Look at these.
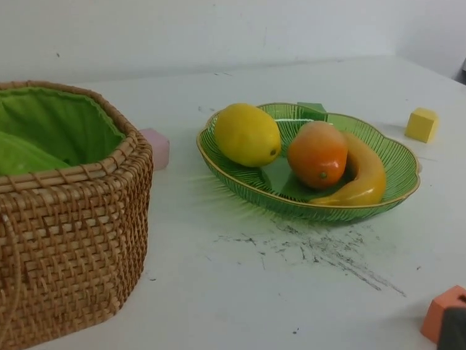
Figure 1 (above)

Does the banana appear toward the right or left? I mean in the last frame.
right

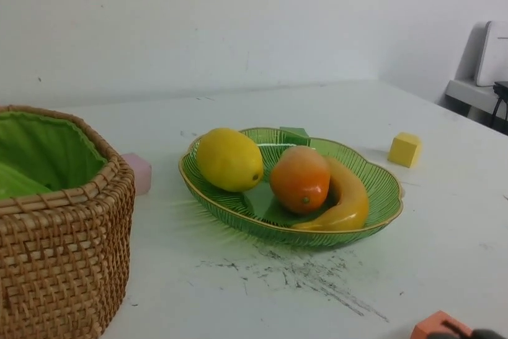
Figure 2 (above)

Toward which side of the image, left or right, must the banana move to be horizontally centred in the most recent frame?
left

